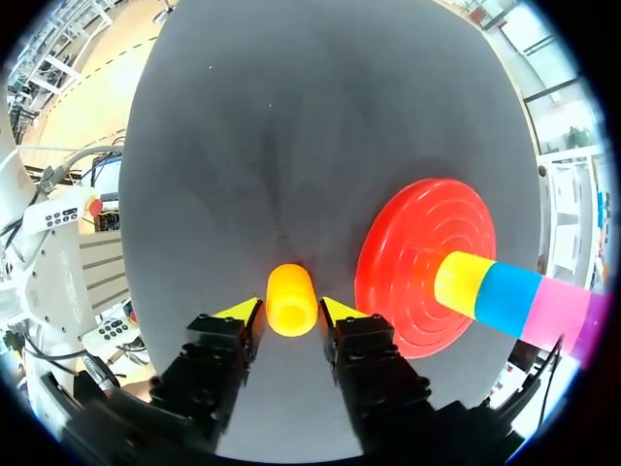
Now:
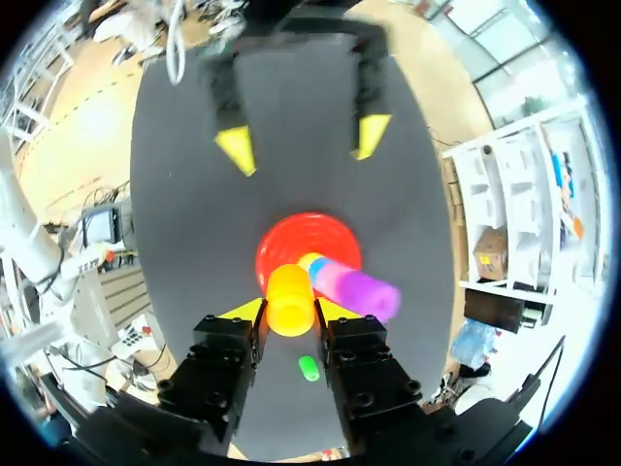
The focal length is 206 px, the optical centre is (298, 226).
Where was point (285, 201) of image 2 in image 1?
[421, 149]
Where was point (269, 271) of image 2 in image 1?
[390, 277]
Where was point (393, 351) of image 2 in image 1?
[460, 390]
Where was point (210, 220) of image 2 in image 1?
[273, 148]
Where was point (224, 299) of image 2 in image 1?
hidden
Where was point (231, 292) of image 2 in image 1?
hidden
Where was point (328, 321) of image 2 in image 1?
on the gripper
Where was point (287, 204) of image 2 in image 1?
[423, 155]
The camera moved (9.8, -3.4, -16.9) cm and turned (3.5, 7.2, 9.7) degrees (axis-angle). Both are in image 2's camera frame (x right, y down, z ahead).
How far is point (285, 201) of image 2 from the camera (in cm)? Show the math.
In image 1: (421, 149)
Lens distortion: too large to triangulate
Depth by eye ≈ 33.6 cm
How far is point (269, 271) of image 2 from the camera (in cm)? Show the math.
In image 1: (390, 277)
Lens distortion: too large to triangulate
Depth by eye ≈ 30.6 cm
